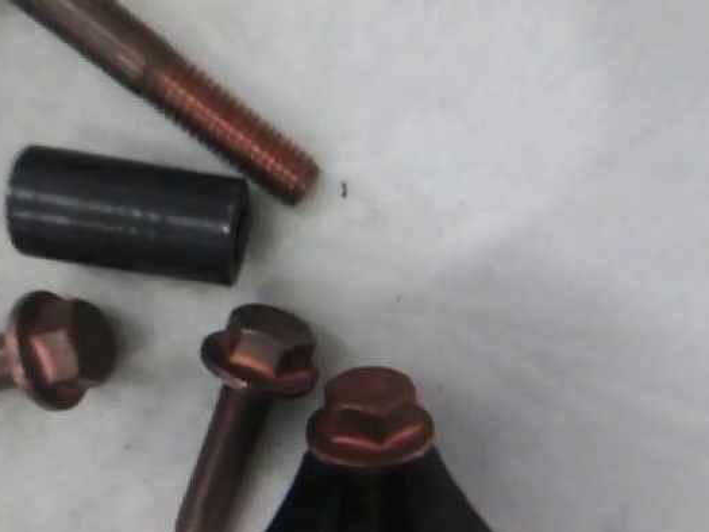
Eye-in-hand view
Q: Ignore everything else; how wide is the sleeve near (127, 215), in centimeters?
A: 1.7 centimeters
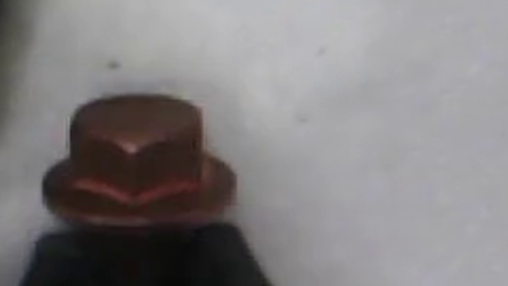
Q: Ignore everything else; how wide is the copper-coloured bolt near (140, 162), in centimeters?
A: 1.7 centimeters
